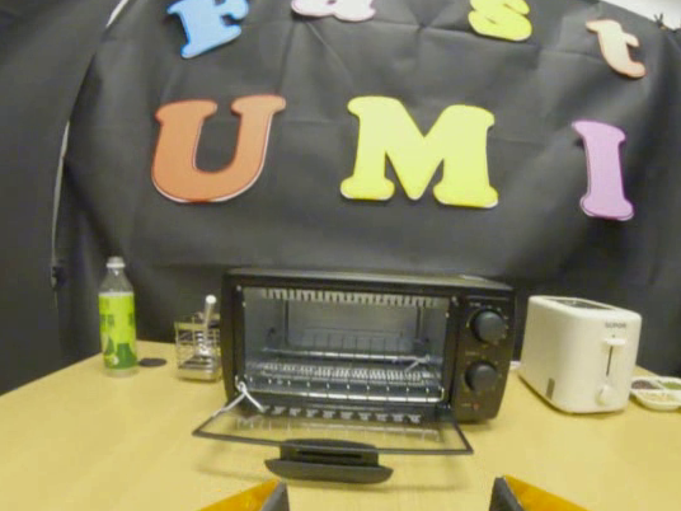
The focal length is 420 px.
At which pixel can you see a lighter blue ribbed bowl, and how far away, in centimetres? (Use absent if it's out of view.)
absent
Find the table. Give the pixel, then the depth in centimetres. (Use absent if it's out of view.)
x=78, y=460, 31.0 cm
